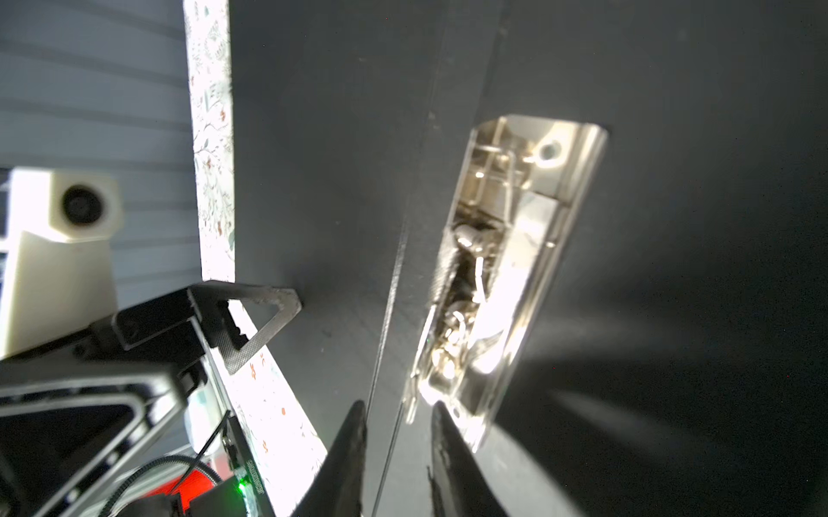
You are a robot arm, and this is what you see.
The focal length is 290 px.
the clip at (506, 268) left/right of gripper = right
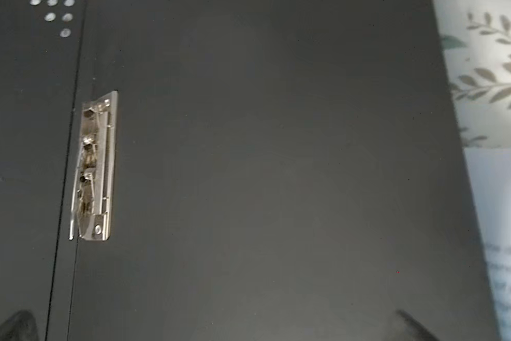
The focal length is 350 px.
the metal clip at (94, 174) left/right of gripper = left
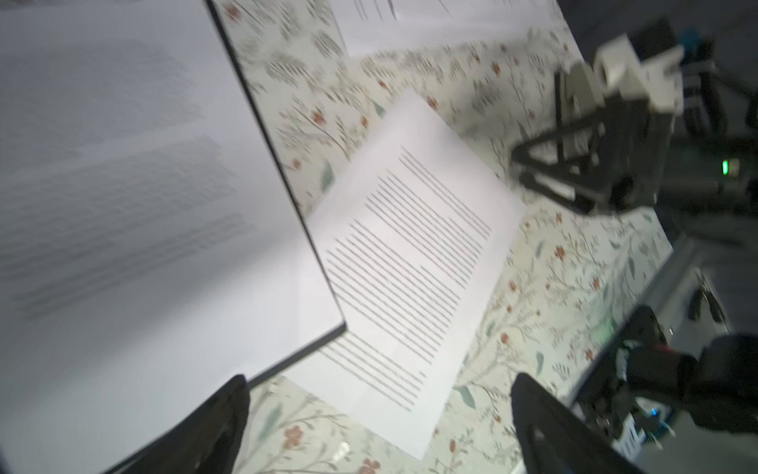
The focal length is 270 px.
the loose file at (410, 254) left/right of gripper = right
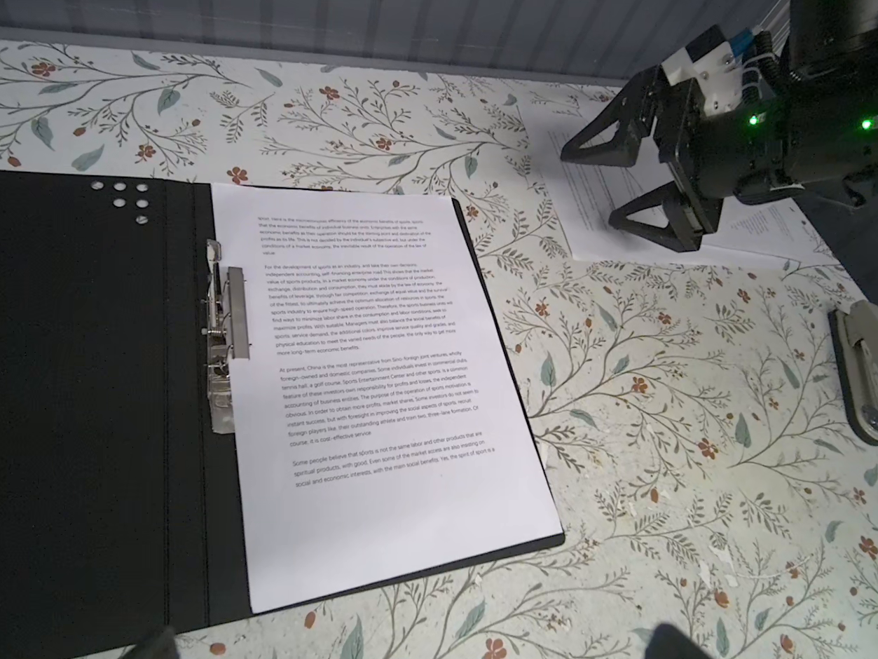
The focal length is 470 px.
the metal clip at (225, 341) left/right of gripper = left
